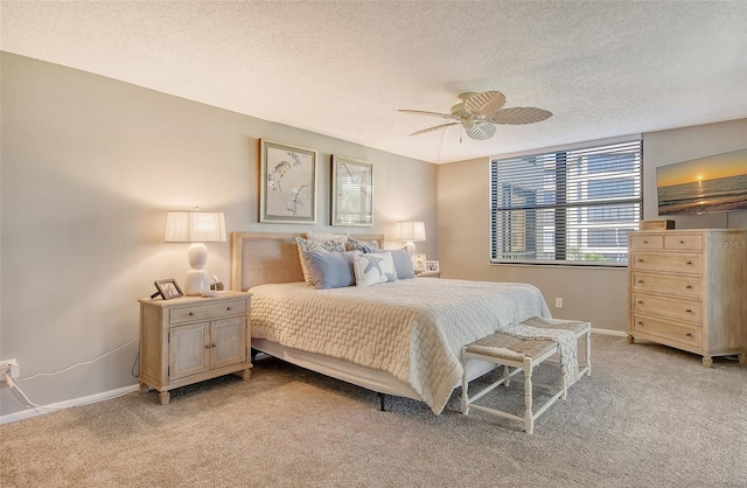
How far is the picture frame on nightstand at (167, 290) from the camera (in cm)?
289.8
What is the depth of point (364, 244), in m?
4.141
